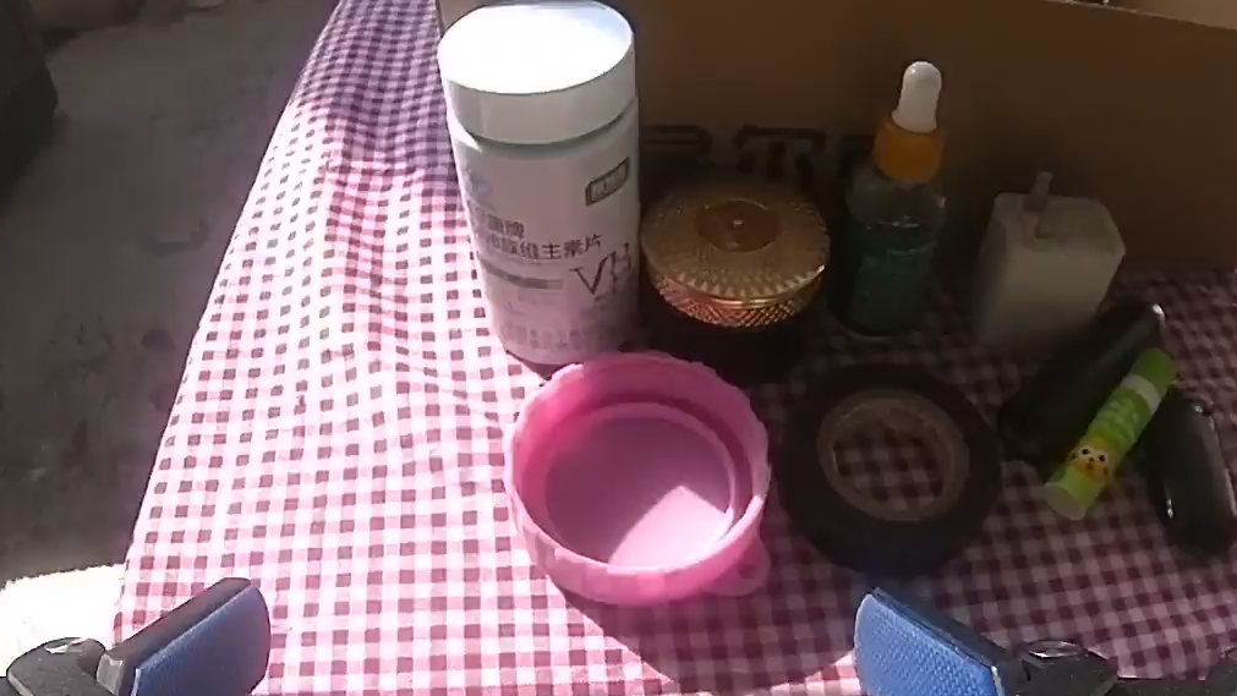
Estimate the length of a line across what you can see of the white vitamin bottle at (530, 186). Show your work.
True size ≈ 4.7 cm
Opposite edges: (462, 195), (638, 172)
Size in pixels = √((638 − 462)² + (195 − 172)²) = 177 px
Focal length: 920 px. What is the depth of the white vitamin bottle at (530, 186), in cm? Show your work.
Distance from the camera = focal length × true size ÷ size in pixels = 920 × 4.7 ÷ 177 = 24.4 cm
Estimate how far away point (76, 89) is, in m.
1.31
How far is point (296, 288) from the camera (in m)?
0.32
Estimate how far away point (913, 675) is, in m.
0.11
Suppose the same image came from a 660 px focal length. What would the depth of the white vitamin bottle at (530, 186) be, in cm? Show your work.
Distance from the camera = focal length × true size ÷ size in pixels = 660 × 4.7 ÷ 177 = 17.5 cm
